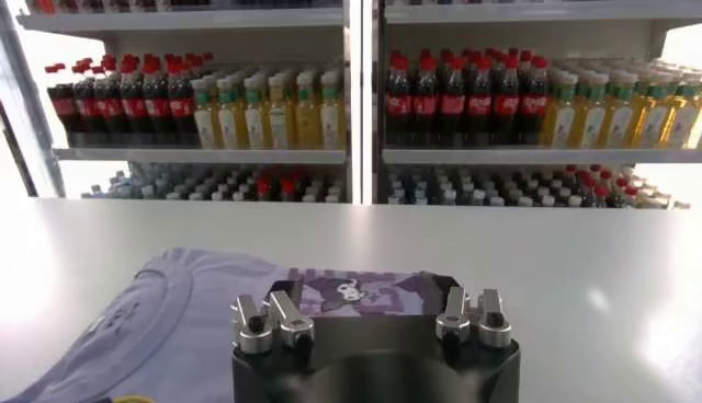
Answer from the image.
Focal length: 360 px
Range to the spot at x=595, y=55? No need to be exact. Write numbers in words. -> One hundred twenty-two centimetres
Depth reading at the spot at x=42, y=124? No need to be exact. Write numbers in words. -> One hundred seventy-five centimetres
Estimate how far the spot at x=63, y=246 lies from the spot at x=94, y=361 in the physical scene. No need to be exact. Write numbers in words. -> Twenty-four centimetres
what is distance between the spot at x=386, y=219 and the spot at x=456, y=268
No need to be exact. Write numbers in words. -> Thirteen centimetres
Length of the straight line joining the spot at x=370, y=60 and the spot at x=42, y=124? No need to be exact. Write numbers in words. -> One hundred eighty-two centimetres
